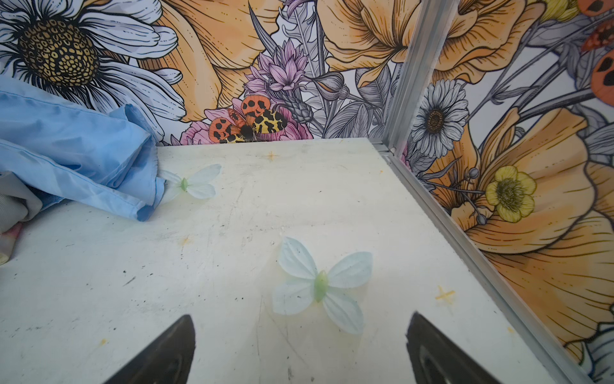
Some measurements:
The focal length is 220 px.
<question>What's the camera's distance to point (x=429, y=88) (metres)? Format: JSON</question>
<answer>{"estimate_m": 0.387}</answer>
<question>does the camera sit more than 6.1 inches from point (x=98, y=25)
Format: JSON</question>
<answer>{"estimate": true}</answer>
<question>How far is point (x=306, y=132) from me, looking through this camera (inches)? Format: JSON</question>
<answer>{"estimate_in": 18.0}</answer>
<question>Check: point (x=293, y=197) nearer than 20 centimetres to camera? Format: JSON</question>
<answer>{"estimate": false}</answer>
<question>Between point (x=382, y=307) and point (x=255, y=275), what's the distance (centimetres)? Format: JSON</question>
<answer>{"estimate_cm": 12.7}</answer>
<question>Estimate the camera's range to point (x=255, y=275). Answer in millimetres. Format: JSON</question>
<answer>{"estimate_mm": 222}</answer>
